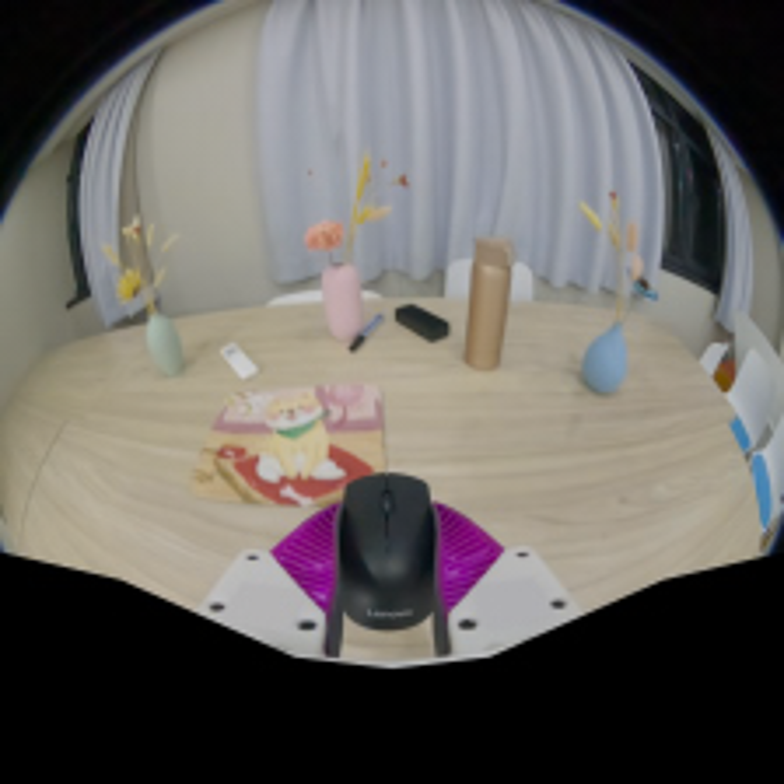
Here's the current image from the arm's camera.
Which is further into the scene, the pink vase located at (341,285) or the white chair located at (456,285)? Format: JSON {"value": "white chair"}
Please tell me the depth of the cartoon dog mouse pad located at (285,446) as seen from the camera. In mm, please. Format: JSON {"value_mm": 379}
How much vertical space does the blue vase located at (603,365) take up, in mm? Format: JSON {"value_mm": 114}
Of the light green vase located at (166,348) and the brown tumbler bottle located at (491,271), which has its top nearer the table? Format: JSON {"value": "light green vase"}
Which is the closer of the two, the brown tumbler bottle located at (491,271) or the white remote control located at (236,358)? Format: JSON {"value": "brown tumbler bottle"}
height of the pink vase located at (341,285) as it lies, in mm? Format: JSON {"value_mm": 143}
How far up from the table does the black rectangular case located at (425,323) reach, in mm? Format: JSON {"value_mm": 33}
